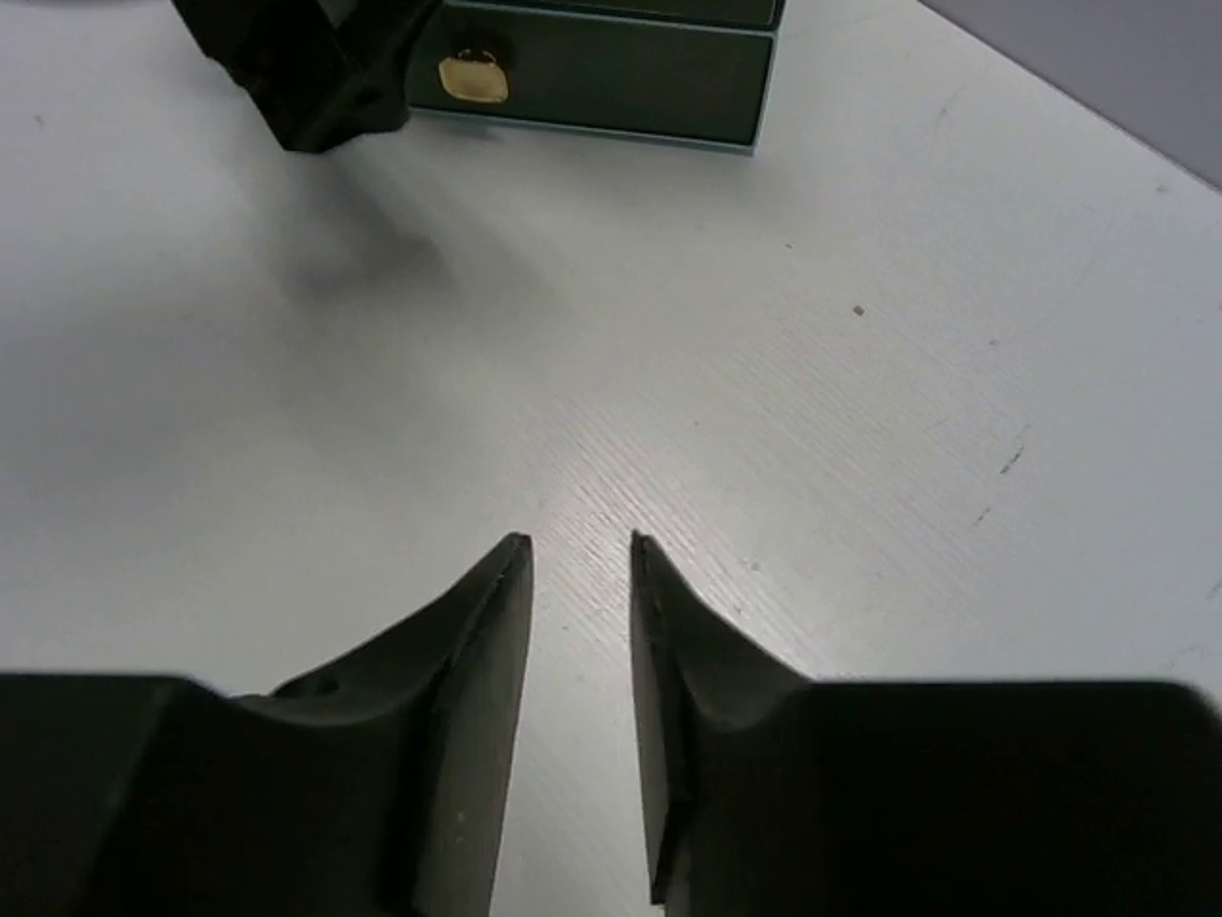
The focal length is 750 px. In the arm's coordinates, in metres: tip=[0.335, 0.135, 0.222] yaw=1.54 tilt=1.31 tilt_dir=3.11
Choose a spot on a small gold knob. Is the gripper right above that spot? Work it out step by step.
Small gold knob: at (472, 77)
Going straight down, the gripper lands at: (603, 696)
Gap right in the image ≈ -0.076 m
Gap up in the image ≈ 0.327 m
Image right, in the arm's axes = (cos(yaw), sin(yaw)) = (cos(1.54), sin(1.54)) = (0.031, 1.000)
Image up, in the arm's axes = (-sin(yaw), cos(yaw)) = (-1.000, 0.031)
Move = gap right · image right + gap up · image up = -0.076 · (0.031, 1.000) + 0.327 · (-1.000, 0.031) = (-0.329, -0.066) m
Target = tip + move = (0.335, 0.135) + (-0.329, -0.066) = (0.006, 0.069) m
Length of the move = √((-0.329)² + (-0.066)²) = 0.336 m
Lined up (within 0.02 m)? 0.336 ≥ 0.02, so no
